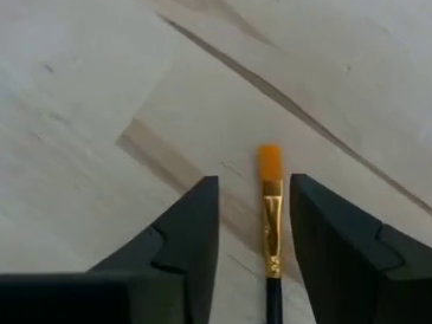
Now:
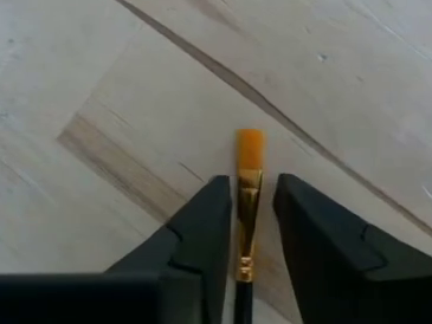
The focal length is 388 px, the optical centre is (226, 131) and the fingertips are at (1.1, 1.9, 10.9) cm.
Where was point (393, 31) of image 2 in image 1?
[411, 44]
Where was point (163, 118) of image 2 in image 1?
[207, 124]
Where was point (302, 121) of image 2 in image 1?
[328, 124]
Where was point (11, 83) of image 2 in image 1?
[75, 93]
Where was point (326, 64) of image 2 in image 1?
[350, 74]
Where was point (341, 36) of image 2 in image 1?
[364, 49]
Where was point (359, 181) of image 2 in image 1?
[380, 176]
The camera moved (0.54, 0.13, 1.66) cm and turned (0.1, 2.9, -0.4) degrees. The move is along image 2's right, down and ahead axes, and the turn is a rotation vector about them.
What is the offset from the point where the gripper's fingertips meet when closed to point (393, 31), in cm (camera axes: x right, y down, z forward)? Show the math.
Match in image 1: (411, 44)
Lens distortion: small
With the camera's turn undone = (411, 44) rotated by (-0.1, -2.9, 0.4) degrees = (388, 48)
Parallax in y = 48 - 31 = 17 px
Pixels from centre = 48 - 131 = -83 px
Depth = (focal length * move down - pixels from centre * move ahead) / parallax = (388 * 0.13 - (-83) * 1.66) / 17 = (50.44 - (-137.78)) / 17 = 188.22 / 17 = 11.1 cm
Right of the camera = (x - centre x) * depth / focal length = (393 - 226) * 11.1 / 388 = 4.8 cm
Down from the camera = (y - centre y) * depth / focal length = (31 - 131) * 11.1 / 388 = -2.9 cm
From the fingertips = (right, down, depth) - fingertips = (4.8, -2.9, 11.1) - (1.1, 1.9, 10.9) = (3.7, -4.8, 0.2) cm
Between the fingers? no
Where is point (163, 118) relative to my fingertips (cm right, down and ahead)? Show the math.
Match in image 1: (207, 124)
Lens distortion: small
With the camera's turn undone = (207, 124) rotated by (-0.1, -2.9, 0.4) degrees = (187, 124)
Parallax in x = 187 - 163 = 24 px
Pixels from centre = 187 - 226 = -39 px
Depth = (focal length * move right - pixels from centre * move ahead) / parallax = (388 * 0.54 - (-39) * 1.66) / 24 = (209.52 - (-64.74)) / 24 = 274.26 / 24 = 11.4 cm
Right of the camera = (x - centre x) * depth / focal length = (163 - 226) * 11.4 / 388 = -1.9 cm
Down from the camera = (y - centre y) * depth / focal length = (118 - 131) * 11.4 / 388 = -0.4 cm
From the fingertips = (right, down, depth) - fingertips = (-1.9, -0.4, 11.4) - (1.1, 1.9, 10.9) = (-3.0, -2.3, 0.5) cm
Between the fingers? no
